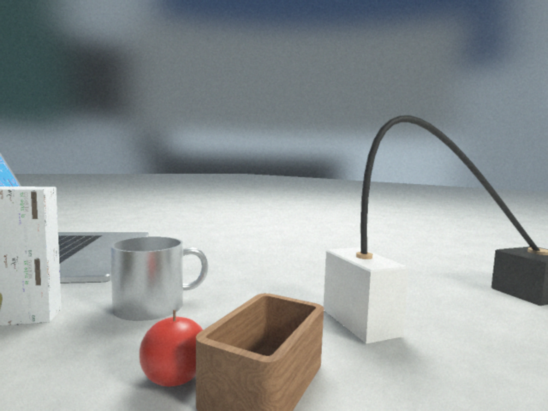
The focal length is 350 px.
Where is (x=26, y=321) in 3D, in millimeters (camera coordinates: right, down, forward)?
(-293, 137, 408)

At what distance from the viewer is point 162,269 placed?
43.0 centimetres

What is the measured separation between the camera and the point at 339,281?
17.05 inches

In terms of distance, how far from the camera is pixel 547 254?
0.542m

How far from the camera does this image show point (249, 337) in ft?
1.130

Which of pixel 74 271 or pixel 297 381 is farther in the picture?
pixel 74 271

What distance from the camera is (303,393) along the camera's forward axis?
0.982 ft

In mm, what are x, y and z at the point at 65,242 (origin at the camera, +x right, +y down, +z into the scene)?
(-456, 82, 756)

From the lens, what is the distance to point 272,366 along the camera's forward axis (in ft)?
0.799

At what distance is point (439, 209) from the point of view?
1.725m

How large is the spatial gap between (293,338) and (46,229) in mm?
319

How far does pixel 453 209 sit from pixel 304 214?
0.855 m

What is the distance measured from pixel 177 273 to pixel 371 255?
0.248m

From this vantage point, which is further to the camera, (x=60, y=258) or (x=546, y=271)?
(x=60, y=258)

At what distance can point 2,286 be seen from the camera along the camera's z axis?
0.398 metres

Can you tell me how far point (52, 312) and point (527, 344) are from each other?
22.23 inches

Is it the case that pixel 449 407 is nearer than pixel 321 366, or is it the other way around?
pixel 449 407
